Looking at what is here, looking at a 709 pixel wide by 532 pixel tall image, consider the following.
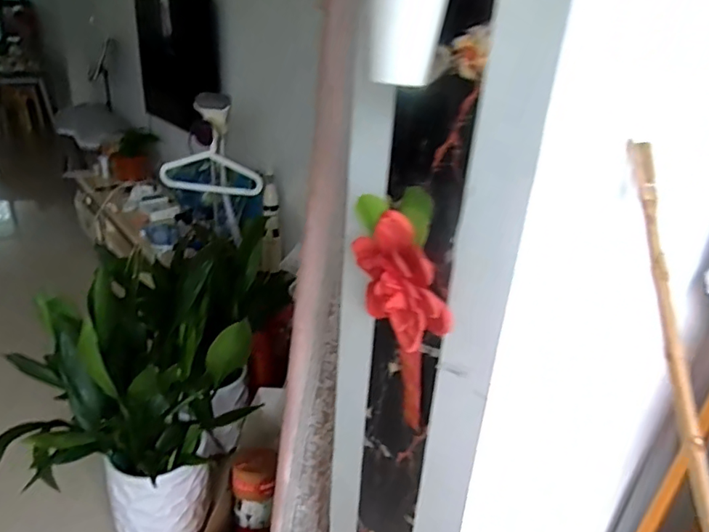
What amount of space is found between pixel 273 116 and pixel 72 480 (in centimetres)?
160.9

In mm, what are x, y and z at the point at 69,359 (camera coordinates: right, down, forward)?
(-715, 234, 1316)

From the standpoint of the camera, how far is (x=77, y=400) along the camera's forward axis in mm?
1342

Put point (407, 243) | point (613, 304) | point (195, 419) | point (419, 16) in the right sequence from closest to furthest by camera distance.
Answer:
point (419, 16) → point (407, 243) → point (613, 304) → point (195, 419)

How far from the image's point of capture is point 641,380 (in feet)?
2.86

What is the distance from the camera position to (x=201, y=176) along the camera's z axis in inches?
77.97

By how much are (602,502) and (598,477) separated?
0.162ft

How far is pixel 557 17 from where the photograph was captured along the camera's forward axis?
374 mm

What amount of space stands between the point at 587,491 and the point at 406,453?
520mm

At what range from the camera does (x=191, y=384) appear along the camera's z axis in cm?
156.8

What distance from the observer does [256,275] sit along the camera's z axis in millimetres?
1743

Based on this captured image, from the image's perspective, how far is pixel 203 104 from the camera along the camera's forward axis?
5.689 feet

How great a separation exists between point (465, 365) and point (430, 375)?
6.7cm

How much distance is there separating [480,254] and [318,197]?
1.347 ft

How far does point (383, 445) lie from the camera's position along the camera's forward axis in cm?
71.8

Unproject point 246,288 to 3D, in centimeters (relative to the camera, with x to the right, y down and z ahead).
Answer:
(-35.8, 7.3, 174.0)

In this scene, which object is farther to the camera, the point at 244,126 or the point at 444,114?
the point at 244,126

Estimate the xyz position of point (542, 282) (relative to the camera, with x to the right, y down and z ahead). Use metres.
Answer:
(0.316, 0.028, 0.884)

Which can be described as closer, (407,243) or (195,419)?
(407,243)

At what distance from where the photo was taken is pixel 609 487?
95.3 cm

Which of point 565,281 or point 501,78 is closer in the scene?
point 501,78

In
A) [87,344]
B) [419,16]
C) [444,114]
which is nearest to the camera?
[419,16]

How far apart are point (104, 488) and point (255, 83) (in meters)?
1.69
